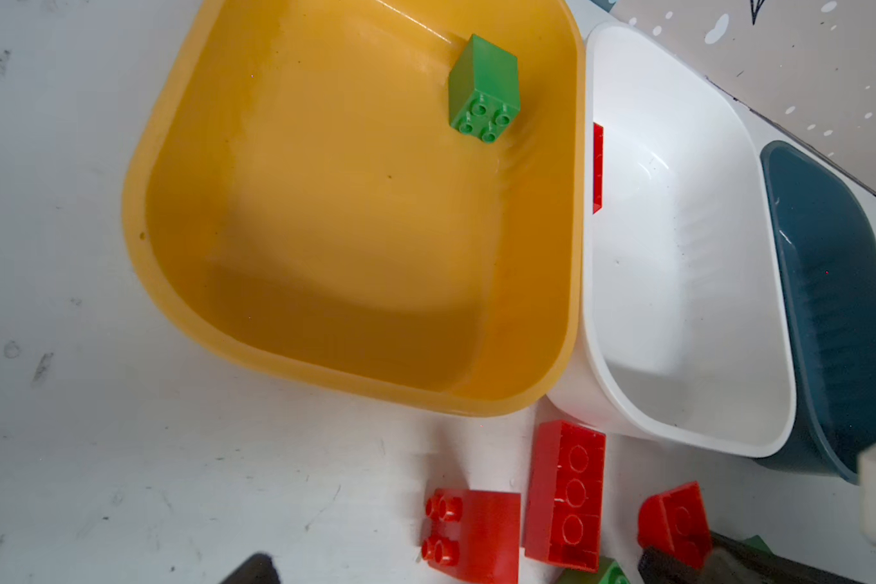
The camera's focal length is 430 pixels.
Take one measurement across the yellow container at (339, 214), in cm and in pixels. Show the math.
Actual span: about 17.8 cm
Edges: (127, 177), (583, 183)
Apparent span = sqrt((583 - 127)^2 + (183 - 177)^2) = 456 px
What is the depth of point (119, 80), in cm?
18.9
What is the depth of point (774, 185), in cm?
38.2
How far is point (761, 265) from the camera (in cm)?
29.3
